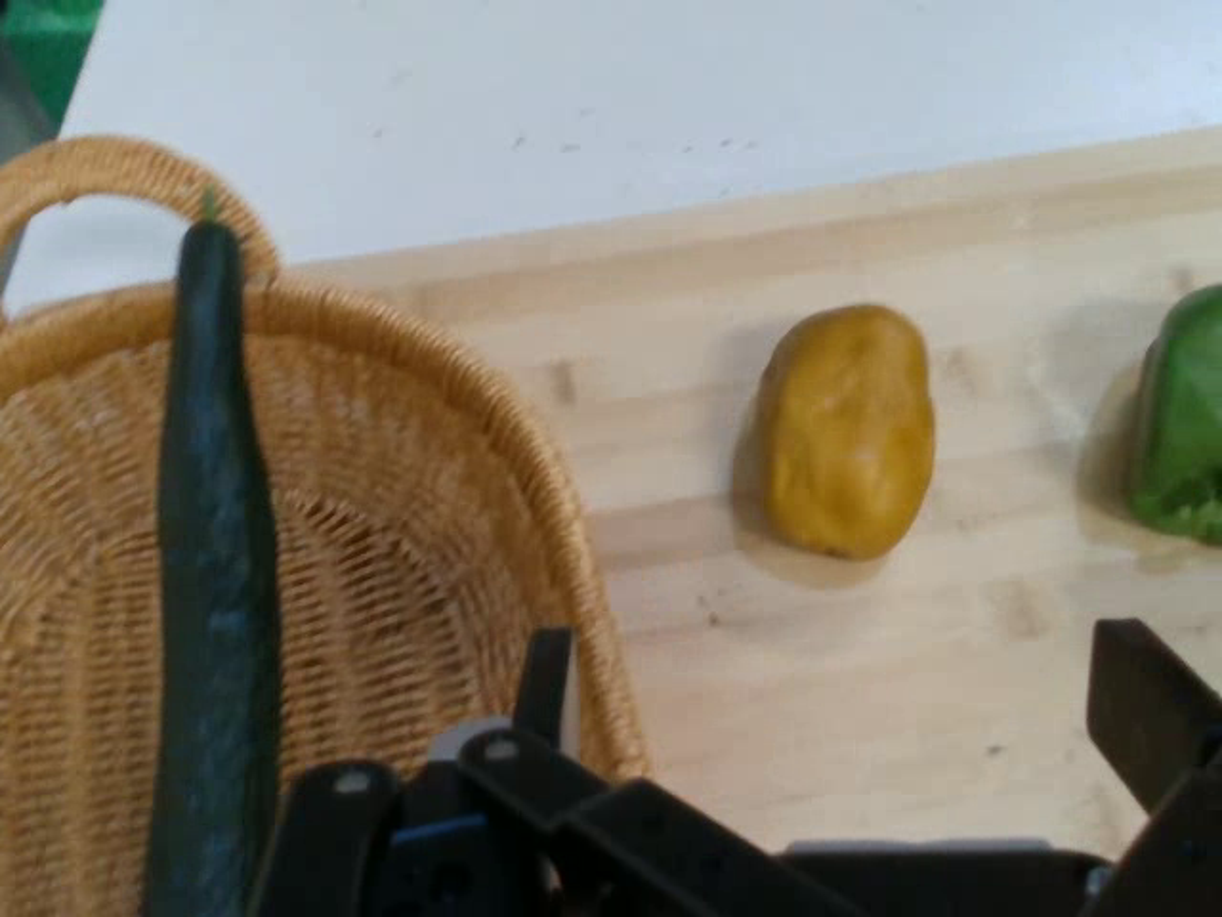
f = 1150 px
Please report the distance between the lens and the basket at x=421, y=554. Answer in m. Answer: Its depth is about 0.412 m.
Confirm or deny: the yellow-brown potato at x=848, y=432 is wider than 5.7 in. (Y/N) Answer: N
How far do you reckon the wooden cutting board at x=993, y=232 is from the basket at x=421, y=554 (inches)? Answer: Around 10.7 in, point to point.
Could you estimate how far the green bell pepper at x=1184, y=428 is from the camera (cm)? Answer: Somewhere near 37.9 cm.
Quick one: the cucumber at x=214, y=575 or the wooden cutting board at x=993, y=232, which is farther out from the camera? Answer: The farther one is the wooden cutting board.
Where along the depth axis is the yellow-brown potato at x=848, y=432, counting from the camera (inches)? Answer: I'd estimate 14.9 in.
